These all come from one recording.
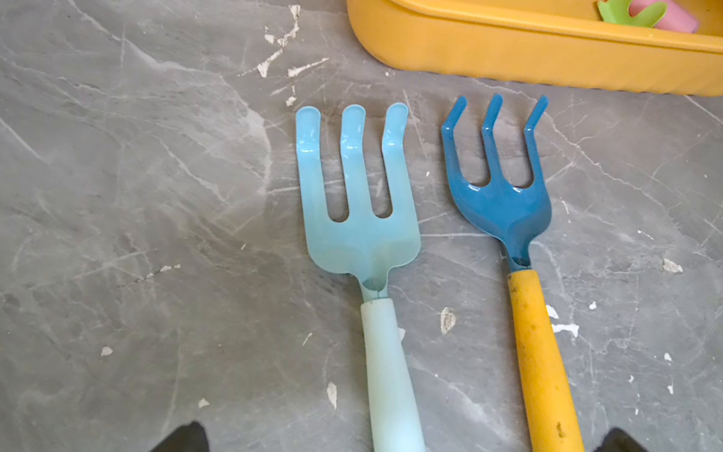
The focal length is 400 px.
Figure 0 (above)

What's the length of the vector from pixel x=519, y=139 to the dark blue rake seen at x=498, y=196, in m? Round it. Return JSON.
{"result_m": 0.05}
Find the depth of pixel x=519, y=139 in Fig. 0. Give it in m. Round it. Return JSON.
{"result_m": 0.27}
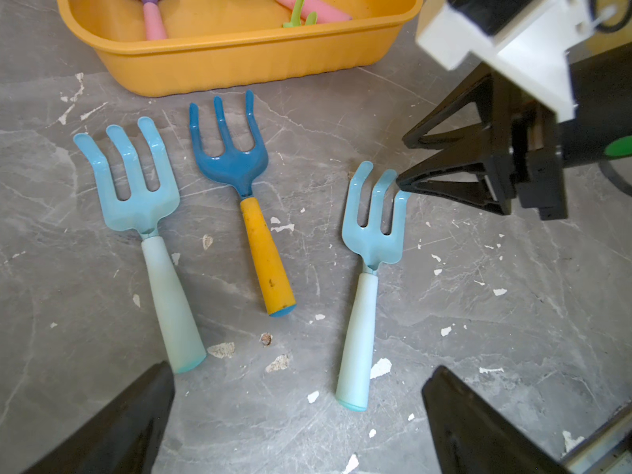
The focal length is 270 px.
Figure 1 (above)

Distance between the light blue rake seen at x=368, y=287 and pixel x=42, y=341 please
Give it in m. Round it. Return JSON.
{"result_m": 0.26}
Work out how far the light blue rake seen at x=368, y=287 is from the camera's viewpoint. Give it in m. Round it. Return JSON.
{"result_m": 0.25}
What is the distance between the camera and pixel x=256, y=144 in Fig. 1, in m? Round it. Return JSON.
{"result_m": 0.27}
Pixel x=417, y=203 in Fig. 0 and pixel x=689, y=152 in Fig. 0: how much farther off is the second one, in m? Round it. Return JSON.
{"result_m": 0.05}
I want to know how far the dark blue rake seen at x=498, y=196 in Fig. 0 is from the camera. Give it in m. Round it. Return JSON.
{"result_m": 0.25}
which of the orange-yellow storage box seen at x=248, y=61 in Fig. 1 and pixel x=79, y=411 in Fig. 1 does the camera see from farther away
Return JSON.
{"result": "orange-yellow storage box seen at x=248, y=61 in Fig. 1"}
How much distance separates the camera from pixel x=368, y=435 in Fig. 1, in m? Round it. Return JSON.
{"result_m": 0.23}
